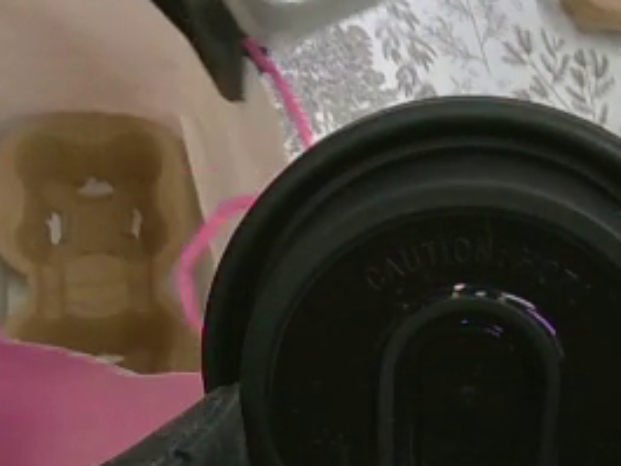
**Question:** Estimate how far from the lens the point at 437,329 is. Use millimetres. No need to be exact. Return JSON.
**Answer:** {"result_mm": 141}

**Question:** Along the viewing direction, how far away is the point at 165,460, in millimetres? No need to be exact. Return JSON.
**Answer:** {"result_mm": 113}

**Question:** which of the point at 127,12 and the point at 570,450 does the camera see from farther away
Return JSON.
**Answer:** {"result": "point at 127,12"}

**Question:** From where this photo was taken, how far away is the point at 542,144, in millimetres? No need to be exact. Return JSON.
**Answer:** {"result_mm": 140}

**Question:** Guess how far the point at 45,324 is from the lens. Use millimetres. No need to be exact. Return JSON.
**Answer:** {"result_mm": 547}

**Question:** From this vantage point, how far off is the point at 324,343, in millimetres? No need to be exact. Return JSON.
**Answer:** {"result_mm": 145}

